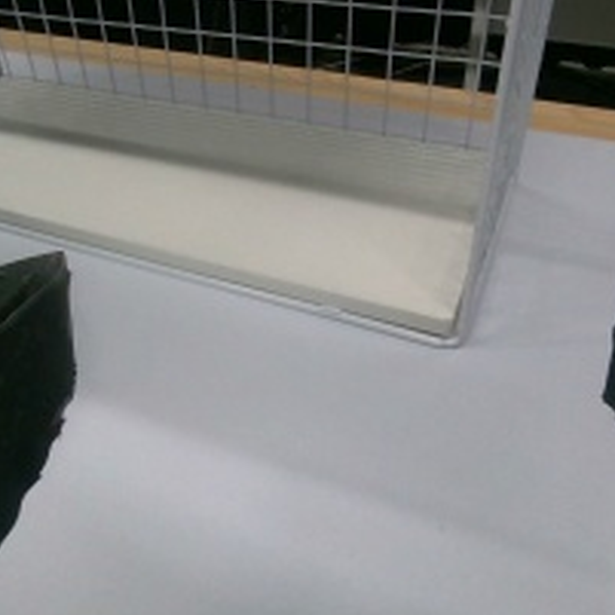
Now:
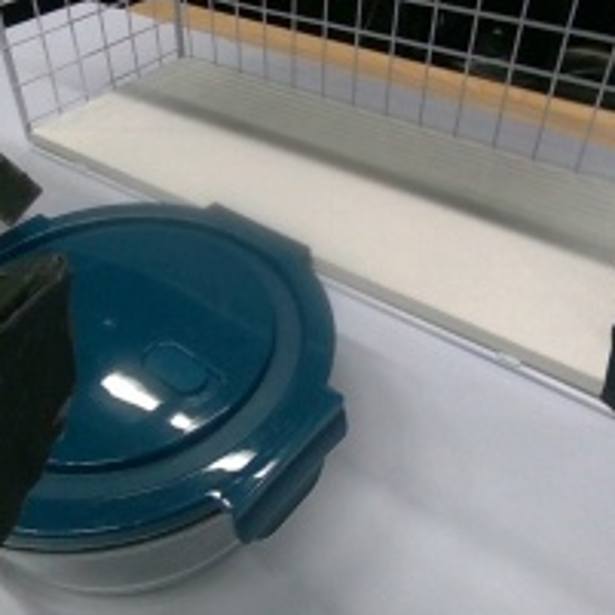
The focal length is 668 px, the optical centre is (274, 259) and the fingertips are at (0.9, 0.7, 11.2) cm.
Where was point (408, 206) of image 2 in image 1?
[230, 187]
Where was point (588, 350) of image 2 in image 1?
[402, 289]
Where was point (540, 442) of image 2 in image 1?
[365, 379]
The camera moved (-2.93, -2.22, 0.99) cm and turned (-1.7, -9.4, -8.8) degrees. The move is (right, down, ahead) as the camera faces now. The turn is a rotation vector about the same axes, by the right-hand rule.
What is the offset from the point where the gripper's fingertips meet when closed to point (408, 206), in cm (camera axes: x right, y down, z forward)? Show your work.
In image 1: (230, 187)
Lens distortion: small
Without the rotation = (230, 187) rotated by (1.7, 9.4, 8.8) degrees = (353, 169)
Shift in x = 353 - 408 = -55 px
Pixels from centre = 353 - 274 = 79 px
Depth = (focal length * move right - pixels from centre * move ahead) / shift = (668 * (-2.93) - 79 * 0.99) / (-55) = (-1957.24 - 78.21) / (-55) = -2035.45 / (-55) = 37.0 cm
Right of the camera = (x - centre x) * depth / focal length = (408 - 274) * 37.0 / 668 = 7.4 cm
Down from the camera = (y - centre y) * depth / focal length = (206 - 259) * 37.0 / 668 = -2.9 cm
From the fingertips = (right, down, depth) - fingertips = (7.4, -2.9, 37.0) - (0.9, 0.7, 11.2) = (6.5, -3.6, 25.8) cm
Would closing now pinch that exact spot? no
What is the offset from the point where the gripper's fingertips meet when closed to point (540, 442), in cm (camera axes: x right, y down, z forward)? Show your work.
In image 1: (365, 379)
Lens distortion: small
Without the rotation = (365, 379) rotated by (1.7, 9.4, 8.8) degrees = (460, 384)
Shift in x = 460 - 540 = -80 px
Pixels from centre = 460 - 274 = 186 px
Depth = (focal length * move right - pixels from centre * move ahead) / shift = (668 * (-2.93) - 186 * 0.99) / (-80) = (-1957.24 - 184.14) / (-80) = -2141.38 / (-80) = 26.8 cm
Right of the camera = (x - centre x) * depth / focal length = (540 - 274) * 26.8 / 668 = 10.7 cm
Down from the camera = (y - centre y) * depth / focal length = (442 - 259) * 26.8 / 668 = 7.3 cm
From the fingertips = (right, down, depth) - fingertips = (10.7, 7.3, 26.8) - (0.9, 0.7, 11.2) = (9.8, 6.6, 15.6) cm
Would closing now pinch that exact spot? no
